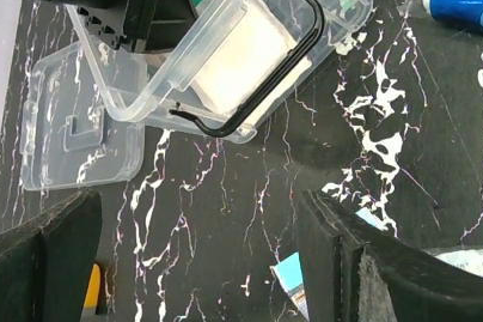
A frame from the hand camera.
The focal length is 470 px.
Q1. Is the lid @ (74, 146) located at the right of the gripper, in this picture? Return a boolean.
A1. false

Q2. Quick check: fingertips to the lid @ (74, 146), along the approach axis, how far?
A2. around 0.276 meters

